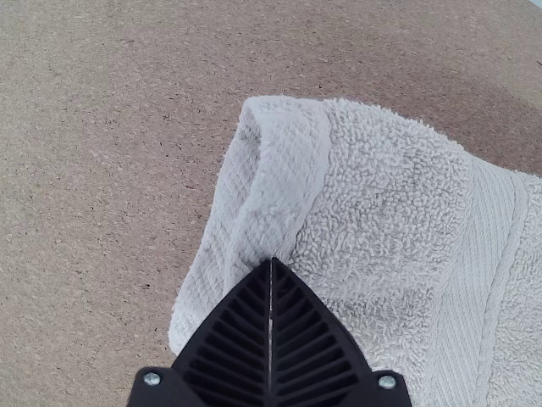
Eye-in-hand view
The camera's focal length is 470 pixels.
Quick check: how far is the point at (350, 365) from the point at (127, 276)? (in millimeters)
~91 millimeters

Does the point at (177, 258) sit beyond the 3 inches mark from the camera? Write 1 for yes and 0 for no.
1

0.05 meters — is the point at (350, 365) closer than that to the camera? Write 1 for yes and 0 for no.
0

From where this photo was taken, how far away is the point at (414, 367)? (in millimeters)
~164 millimeters

